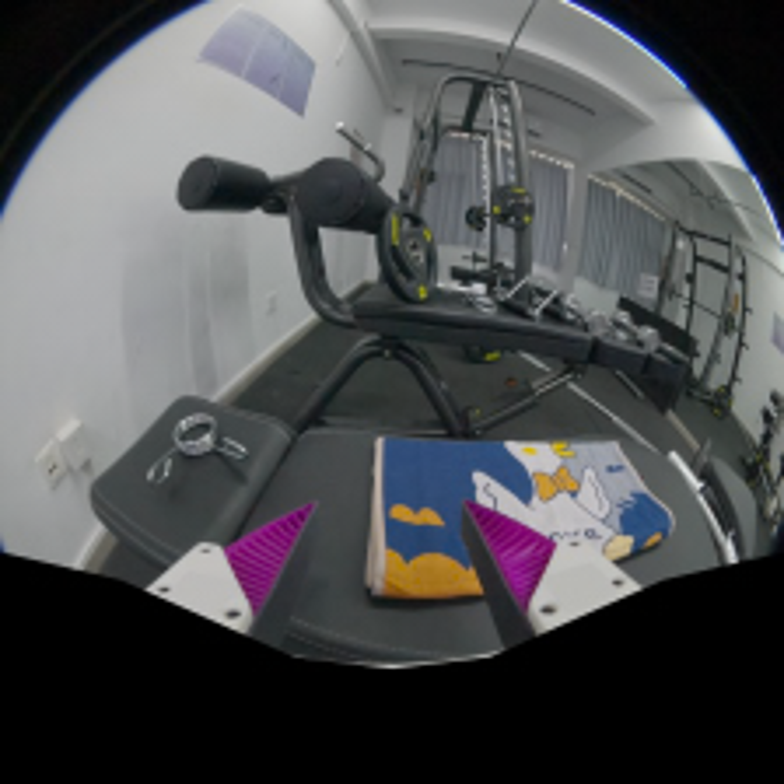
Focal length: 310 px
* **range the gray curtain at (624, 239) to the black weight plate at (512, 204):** 3.99 m.
